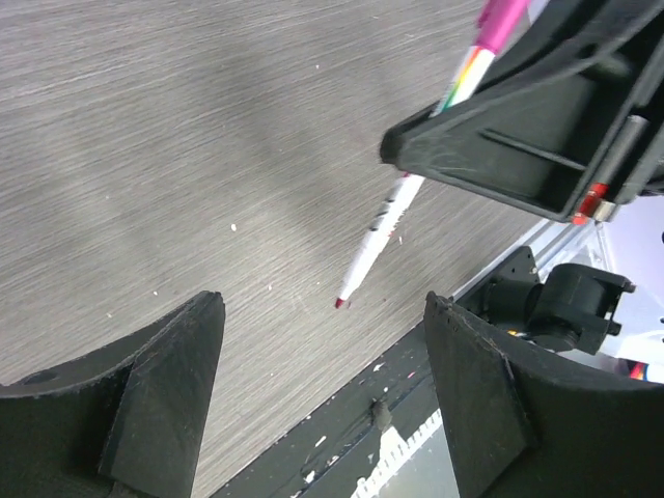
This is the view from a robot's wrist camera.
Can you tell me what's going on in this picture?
A black robotic gripper holds a white and pink marker above a greyish wood-grain surface, with two dark gripper fingers at the bottom edge and other equipment at the right.
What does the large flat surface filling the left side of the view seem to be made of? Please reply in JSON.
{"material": "wood or wood-look laminate"}
how far away is the pink cap at <500, 23> from the camera in this shot
Give it in mm. Roughly is fine.
154 mm
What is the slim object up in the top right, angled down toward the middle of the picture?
It is a marker pen with a white body and a pink end.
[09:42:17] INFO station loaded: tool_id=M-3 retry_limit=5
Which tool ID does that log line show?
Tool ID M-3
Measured from the camera, is the point at <18, 199> farther than the point at <549, 126>?
Yes
